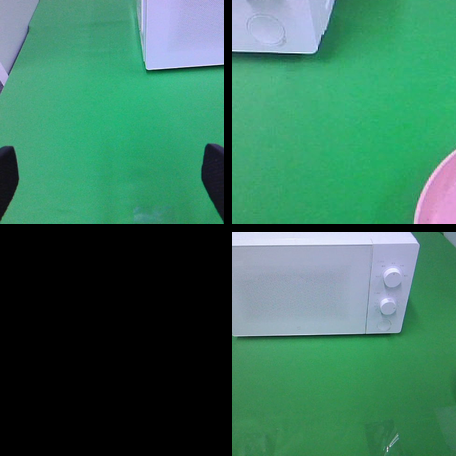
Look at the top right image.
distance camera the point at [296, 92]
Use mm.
approximately 508mm
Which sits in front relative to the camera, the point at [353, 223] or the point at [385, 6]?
the point at [353, 223]
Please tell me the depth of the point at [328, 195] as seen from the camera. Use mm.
approximately 421mm
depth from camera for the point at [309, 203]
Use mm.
approximately 418mm
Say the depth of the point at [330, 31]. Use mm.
approximately 568mm
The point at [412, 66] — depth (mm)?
approximately 516mm
